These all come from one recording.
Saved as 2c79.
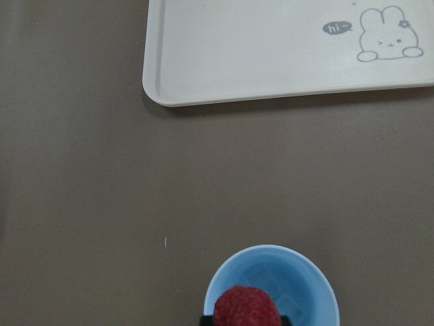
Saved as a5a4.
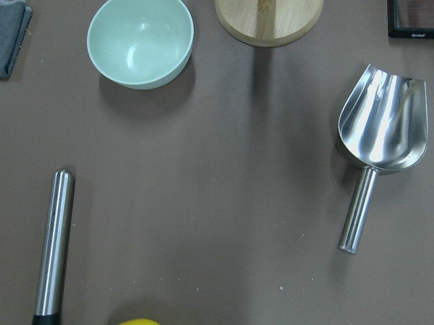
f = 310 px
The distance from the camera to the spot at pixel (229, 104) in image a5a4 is forty-one centimetres.
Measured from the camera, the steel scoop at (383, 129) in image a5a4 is thirty-six centimetres away.
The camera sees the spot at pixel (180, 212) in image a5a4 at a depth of thirty-nine centimetres.
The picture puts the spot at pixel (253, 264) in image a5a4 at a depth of thirty-seven centimetres.
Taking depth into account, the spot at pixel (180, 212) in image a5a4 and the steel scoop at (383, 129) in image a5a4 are twenty-six centimetres apart.
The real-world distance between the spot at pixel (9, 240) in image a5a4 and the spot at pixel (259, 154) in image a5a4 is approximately thirty-four centimetres.
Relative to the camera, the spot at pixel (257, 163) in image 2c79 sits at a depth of twenty-nine centimetres.
